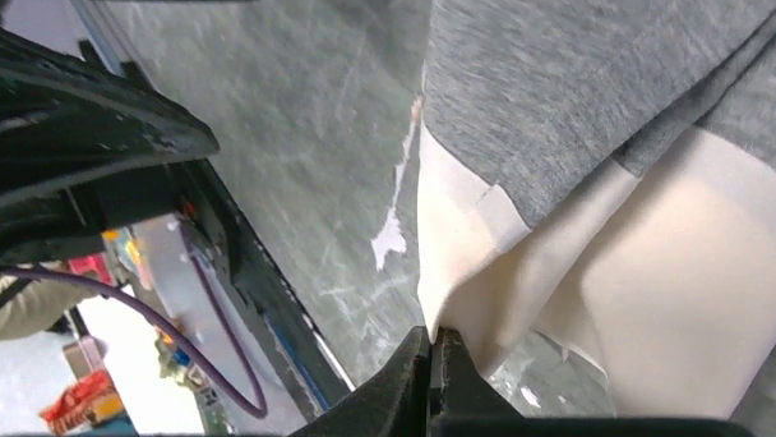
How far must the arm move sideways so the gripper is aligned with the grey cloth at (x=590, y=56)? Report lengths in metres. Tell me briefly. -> Probably 0.030 m right.
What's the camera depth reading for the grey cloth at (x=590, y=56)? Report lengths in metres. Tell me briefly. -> About 0.103 m.
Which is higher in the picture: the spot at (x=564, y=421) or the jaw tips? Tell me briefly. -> In the picture, the jaw tips appear higher than the spot at (x=564, y=421).
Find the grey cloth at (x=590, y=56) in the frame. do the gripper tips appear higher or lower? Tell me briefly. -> In the frame, the gripper tips appear lower than the grey cloth at (x=590, y=56).
